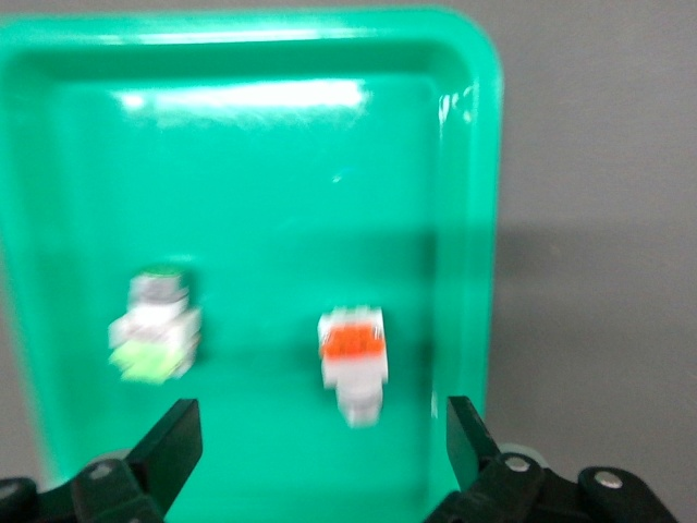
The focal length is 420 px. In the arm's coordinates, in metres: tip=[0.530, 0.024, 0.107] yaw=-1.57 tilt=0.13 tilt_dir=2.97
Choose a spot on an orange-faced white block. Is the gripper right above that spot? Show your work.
Orange-faced white block: pixel (354, 360)
Spot straight below the gripper: (336, 346)
Error right in the picture ≈ 0.010 m
Error up in the picture ≈ -0.008 m
Picture right, in the arm's axes = (cos(yaw), sin(yaw)) = (cos(-1.57), sin(-1.57)) = (0.001, -1.000)
Picture up, in the arm's axes = (-sin(yaw), cos(yaw)) = (1.000, 0.001)
Move = error right × picture right + error up × picture up = 0.010 × (0.001, -1.000) + (-0.008) × (1.000, 0.001) = (-0.008, -0.010) m
New position = tip + move = (0.530, 0.024) + (-0.008, -0.010) = (0.522, 0.014) m
Length of the move = √((-0.008)² + (-0.010)²) = 0.013 m
Lined up (within 0.02 m)? 0.013 < 0.02, so yes
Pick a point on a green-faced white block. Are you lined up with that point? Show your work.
Green-faced white block: pixel (156, 328)
Spot straight below the gripper: (336, 346)
Error right in the picture ≈ -0.102 m
Error up in the picture ≈ 0.012 m
Picture right, in the arm's axes = (cos(yaw), sin(yaw)) = (cos(-1.57), sin(-1.57)) = (0.001, -1.000)
Picture up, in the arm's axes = (-sin(yaw), cos(yaw)) = (1.000, 0.001)
Move = error right × picture right + error up × picture up = -0.102 × (0.001, -1.000) + 0.012 × (1.000, 0.001) = (0.012, 0.102) m
New position = tip + move = (0.530, 0.024) + (0.012, 0.102) = (0.542, 0.126) m
Length of the move = √(0.012² + 0.102²) = 0.103 m
Lined up (within 0.02 m)? 0.103 ≥ 0.02, so no
